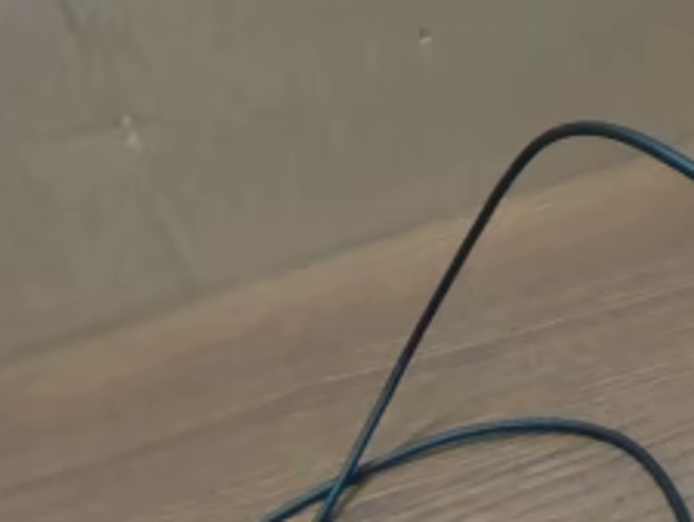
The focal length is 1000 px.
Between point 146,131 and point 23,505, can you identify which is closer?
point 23,505

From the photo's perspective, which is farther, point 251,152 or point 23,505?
point 251,152

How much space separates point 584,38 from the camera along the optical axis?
0.597 m

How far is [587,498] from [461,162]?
0.981 feet

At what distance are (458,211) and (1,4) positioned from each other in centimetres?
30.4

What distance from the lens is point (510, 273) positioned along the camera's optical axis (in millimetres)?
557

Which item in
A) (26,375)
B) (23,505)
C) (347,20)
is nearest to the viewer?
(23,505)

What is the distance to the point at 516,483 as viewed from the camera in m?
0.401

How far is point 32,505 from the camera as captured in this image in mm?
526

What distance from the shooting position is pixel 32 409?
0.625 meters

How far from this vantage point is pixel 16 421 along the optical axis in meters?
0.615

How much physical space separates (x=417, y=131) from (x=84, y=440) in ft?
0.872

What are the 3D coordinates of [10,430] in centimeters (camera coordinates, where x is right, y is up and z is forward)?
(-19.4, -9.9, 61.0)

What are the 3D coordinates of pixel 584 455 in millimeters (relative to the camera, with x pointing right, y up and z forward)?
(97, -78, 400)

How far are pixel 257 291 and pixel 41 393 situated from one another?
0.144 meters

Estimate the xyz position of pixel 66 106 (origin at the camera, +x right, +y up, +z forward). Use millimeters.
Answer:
(-171, 96, 635)

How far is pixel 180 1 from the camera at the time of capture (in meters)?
0.603

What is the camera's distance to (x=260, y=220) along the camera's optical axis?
65.9cm

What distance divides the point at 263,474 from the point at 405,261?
18.8 cm

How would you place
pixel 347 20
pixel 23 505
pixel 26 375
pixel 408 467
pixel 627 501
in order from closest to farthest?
pixel 627 501 → pixel 408 467 → pixel 23 505 → pixel 347 20 → pixel 26 375

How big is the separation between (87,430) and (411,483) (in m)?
0.225

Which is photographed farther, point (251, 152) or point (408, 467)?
point (251, 152)

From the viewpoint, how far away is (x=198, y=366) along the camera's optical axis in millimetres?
594
